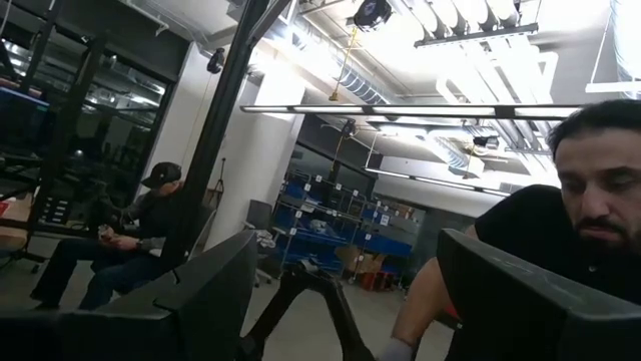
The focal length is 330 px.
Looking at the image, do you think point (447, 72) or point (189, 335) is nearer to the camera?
point (189, 335)

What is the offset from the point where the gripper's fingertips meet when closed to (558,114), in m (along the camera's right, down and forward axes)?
(1.470, -0.451, 1.905)

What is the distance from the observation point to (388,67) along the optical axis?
11.514 ft

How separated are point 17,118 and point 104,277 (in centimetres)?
215.6

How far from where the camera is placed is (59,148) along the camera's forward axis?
192.8cm

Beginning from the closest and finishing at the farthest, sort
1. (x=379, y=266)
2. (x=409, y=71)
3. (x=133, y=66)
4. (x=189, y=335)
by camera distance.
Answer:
1. (x=189, y=335)
2. (x=409, y=71)
3. (x=133, y=66)
4. (x=379, y=266)

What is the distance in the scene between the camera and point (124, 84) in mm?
4474

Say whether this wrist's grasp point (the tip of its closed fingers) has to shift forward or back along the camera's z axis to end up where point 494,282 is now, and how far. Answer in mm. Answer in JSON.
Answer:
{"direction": "back", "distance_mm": 32}

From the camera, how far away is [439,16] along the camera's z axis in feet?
6.765

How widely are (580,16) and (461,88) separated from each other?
0.970 meters

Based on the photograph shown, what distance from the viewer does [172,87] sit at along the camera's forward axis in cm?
470.3

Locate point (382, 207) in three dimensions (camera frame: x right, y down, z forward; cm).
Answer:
(103.9, 40.9, 568.2)

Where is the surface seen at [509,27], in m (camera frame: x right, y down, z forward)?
(1.191, -0.994, 2.047)

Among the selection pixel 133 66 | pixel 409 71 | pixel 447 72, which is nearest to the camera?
pixel 447 72

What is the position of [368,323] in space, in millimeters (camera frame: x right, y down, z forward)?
(549, 1687, 3906)

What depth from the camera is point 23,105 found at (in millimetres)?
3035

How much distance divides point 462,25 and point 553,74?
1336 mm

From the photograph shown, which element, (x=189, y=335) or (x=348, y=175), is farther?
(x=348, y=175)

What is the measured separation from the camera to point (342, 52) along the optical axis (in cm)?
325.5

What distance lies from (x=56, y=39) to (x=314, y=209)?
3918 millimetres

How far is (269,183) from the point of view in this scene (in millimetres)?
4808

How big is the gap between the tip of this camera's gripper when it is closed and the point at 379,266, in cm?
564.0

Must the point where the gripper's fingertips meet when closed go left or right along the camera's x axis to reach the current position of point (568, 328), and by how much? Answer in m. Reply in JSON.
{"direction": "right", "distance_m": 0.034}

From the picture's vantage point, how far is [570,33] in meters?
2.554

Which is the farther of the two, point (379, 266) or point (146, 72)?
point (379, 266)

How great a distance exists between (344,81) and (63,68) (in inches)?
129.85

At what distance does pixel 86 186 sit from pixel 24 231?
0.537 meters
